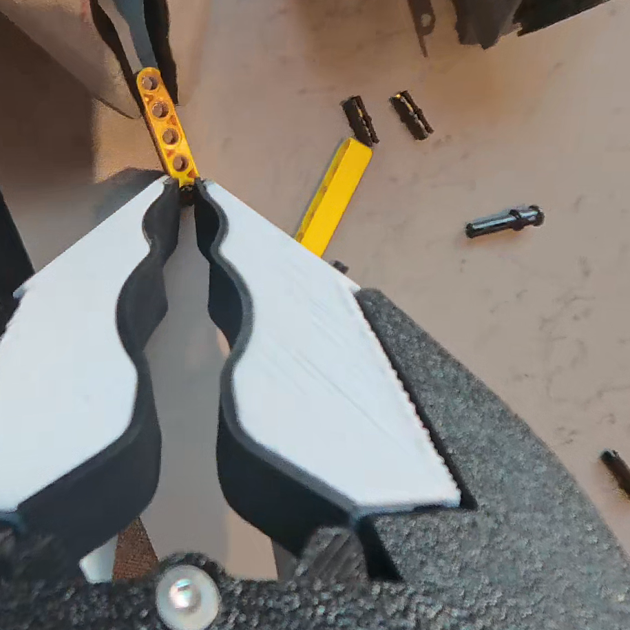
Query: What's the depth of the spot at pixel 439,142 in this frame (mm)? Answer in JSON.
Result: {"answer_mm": 189}
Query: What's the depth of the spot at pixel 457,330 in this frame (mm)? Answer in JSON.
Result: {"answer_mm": 206}
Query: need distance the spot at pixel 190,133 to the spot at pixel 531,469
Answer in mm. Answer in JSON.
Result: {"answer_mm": 123}
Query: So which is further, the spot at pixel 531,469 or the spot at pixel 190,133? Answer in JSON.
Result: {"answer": "spot at pixel 190,133"}
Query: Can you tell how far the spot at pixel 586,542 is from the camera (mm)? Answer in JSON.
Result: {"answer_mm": 72}
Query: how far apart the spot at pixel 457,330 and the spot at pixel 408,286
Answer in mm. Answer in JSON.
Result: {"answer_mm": 24}
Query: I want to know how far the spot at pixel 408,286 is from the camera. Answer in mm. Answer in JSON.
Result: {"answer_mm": 195}
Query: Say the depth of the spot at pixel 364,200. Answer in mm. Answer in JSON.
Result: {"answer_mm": 183}
